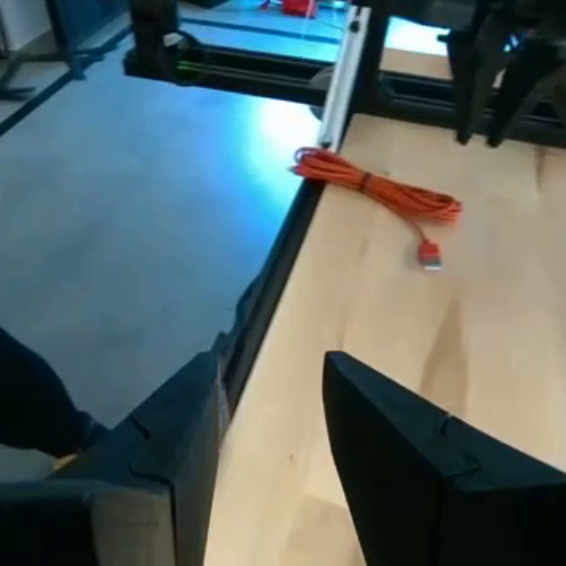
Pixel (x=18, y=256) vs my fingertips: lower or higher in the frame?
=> higher
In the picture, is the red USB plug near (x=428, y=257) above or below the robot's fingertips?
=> above
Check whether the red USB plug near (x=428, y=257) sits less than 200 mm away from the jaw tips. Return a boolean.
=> false
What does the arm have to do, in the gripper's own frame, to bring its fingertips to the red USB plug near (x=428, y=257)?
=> right: 143 mm / down: 63 mm / forward: 283 mm
